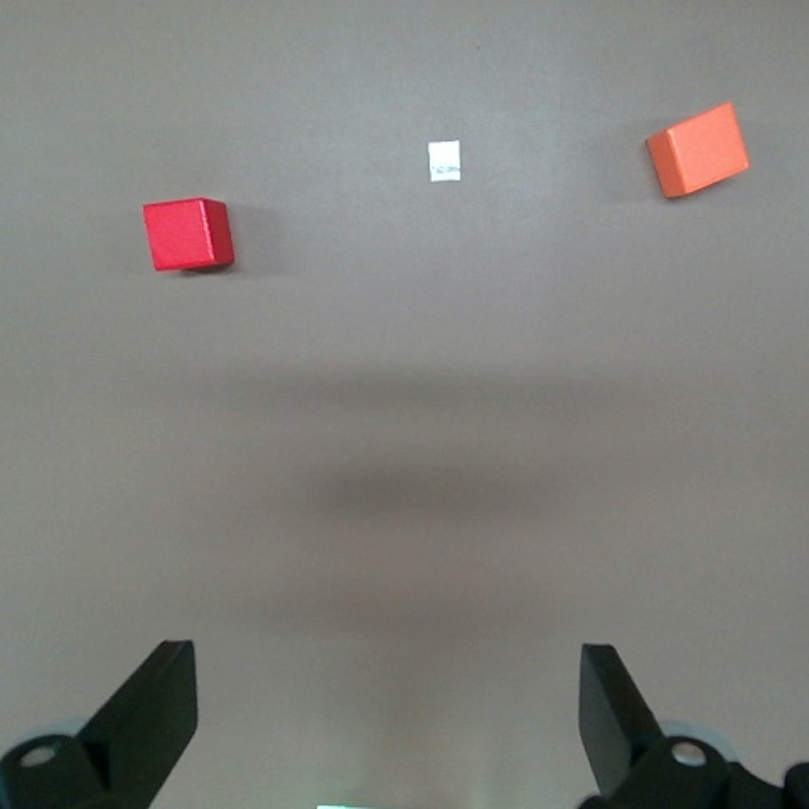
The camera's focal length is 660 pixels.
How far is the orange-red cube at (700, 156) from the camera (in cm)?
47.4
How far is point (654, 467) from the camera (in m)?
0.579
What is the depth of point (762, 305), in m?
0.541
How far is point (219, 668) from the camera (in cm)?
64.0
